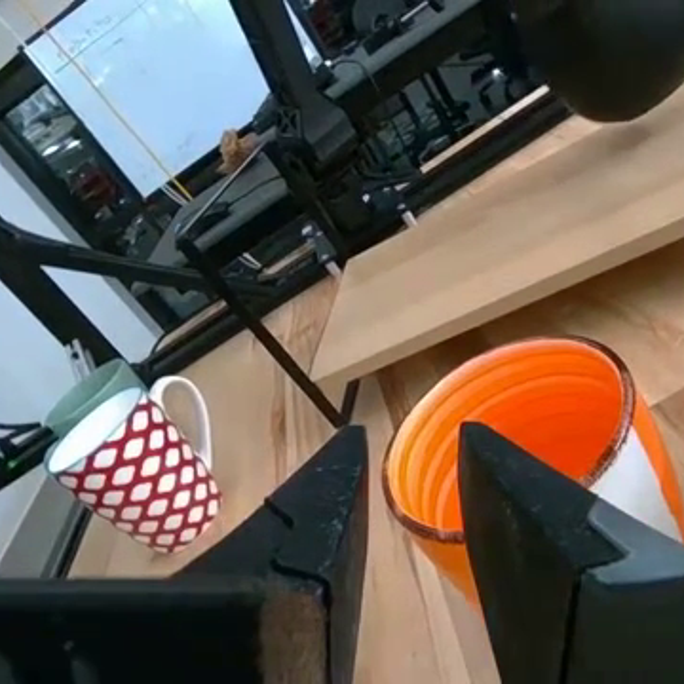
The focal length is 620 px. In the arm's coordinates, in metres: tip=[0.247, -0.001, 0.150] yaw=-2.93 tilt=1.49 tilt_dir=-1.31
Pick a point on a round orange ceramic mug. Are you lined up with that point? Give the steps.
Round orange ceramic mug: pixel (544, 388)
Going straight down, the gripper lands: below the image
Offset right in the image ≈ 0.023 m
Offset up in the image ≈ 0.110 m
Image right, in the arm's axes = (cos(yaw), sin(yaw)) = (cos(-2.93), sin(-2.93)) = (-0.978, -0.210)
Image up, in the arm's axes = (-sin(yaw), cos(yaw)) = (0.210, -0.978)
Move = offset right · image right + offset up · image up = 0.023 · (-0.978, -0.210) + 0.110 · (0.210, -0.978) = (0.001, -0.112) m
Goal = tip + move = (0.247, -0.001) + (0.001, -0.112) = (0.248, -0.113) m
Distance to move = √(0.001² + (-0.112)²) = 0.112 m
Lined up (within 0.02 m)? 0.112 ≥ 0.02, so no
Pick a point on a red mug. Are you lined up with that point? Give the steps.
Red mug: pixel (126, 462)
Going straight down, the gripper lands: below the image
Offset right in the image ≈ -0.238 m
Offset up in the image ≈ 0.243 m
Image right, in the arm's axes = (cos(yaw), sin(yaw)) = (cos(-2.93), sin(-2.93)) = (-0.978, -0.210)
Image up, in the arm's axes = (-sin(yaw), cos(yaw)) = (0.210, -0.978)
Move = offset right · image right + offset up · image up = -0.238 · (-0.978, -0.210) + 0.243 · (0.210, -0.978) = (0.284, -0.188) m
Goal = tip + move = (0.247, -0.001) + (0.284, -0.188) = (0.531, -0.189) m
Distance to move = √(0.284² + (-0.188)²) = 0.341 m
Lined up (within 0.02 m)? 0.341 ≥ 0.02, so no
